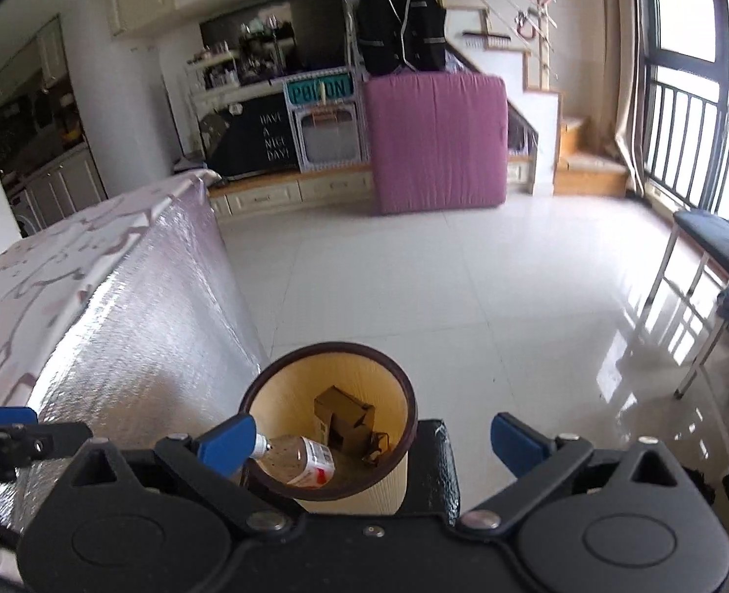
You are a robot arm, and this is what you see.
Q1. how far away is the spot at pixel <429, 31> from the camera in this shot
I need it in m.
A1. roughly 1.49 m

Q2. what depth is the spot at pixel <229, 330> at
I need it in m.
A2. roughly 0.65 m

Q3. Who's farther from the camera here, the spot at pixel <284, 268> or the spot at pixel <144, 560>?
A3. the spot at pixel <284, 268>

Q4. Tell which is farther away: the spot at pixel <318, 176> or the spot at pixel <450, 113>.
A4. the spot at pixel <318, 176>

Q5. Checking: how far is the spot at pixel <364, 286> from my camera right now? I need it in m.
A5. roughly 1.53 m

